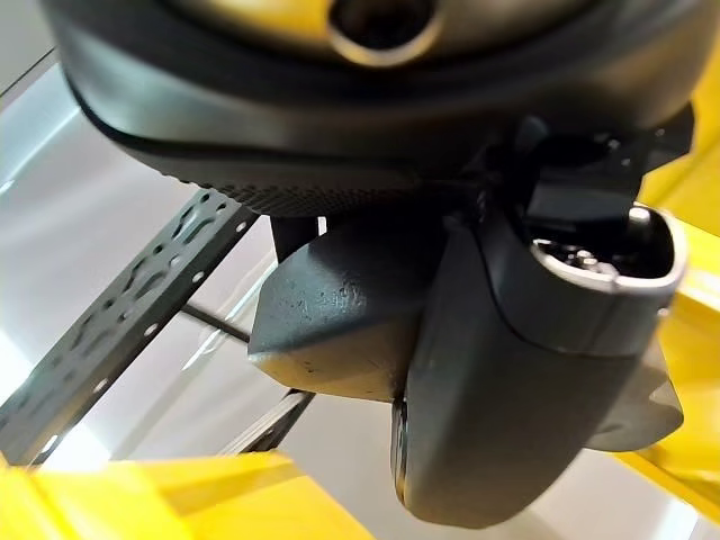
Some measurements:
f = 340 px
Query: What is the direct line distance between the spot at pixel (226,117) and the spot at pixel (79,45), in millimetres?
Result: roughly 20mm
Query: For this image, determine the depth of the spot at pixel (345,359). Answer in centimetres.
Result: roughly 9cm
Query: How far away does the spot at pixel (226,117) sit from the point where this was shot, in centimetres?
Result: roughly 5cm
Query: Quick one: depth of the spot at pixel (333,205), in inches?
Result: roughly 3in
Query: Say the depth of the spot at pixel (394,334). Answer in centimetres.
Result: roughly 8cm
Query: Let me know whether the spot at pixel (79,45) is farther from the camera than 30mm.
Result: yes
